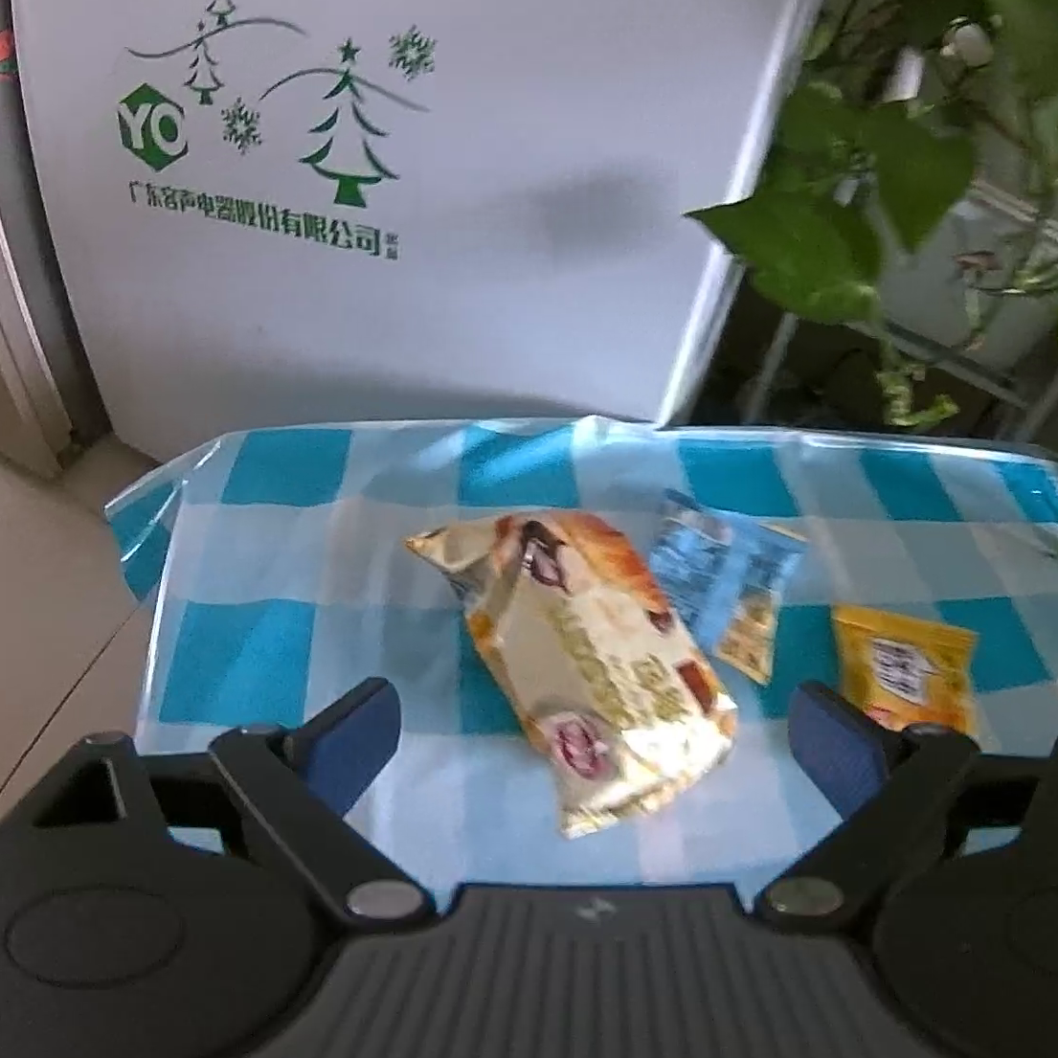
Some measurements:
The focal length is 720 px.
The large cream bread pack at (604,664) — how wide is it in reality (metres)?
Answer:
roughly 0.061 m
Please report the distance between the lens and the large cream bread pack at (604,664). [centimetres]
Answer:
roughly 21.0 cm
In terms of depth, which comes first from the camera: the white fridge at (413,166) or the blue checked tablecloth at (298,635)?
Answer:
the blue checked tablecloth
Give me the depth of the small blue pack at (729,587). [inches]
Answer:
roughly 11.0 in
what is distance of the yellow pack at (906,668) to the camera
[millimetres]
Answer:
roughly 269 mm
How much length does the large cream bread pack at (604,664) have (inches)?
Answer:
roughly 4.3 in
